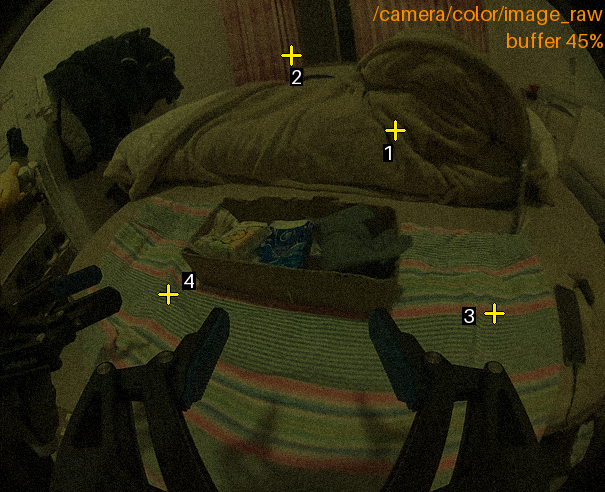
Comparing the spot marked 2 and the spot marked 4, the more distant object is the spot marked 2.
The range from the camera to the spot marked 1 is 41 cm.
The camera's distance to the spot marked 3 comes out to 21 cm.
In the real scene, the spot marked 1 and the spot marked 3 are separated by 38 cm, point to point.
